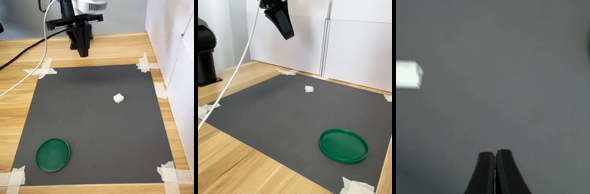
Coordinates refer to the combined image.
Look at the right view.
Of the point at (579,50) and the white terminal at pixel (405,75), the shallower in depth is the white terminal at pixel (405,75).
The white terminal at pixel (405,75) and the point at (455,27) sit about 0.071 m from each other.
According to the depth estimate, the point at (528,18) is 0.296 m from the camera.
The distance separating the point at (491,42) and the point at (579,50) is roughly 0.102 m.
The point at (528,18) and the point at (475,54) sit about 0.071 m from each other.
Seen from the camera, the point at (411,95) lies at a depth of 0.265 m.
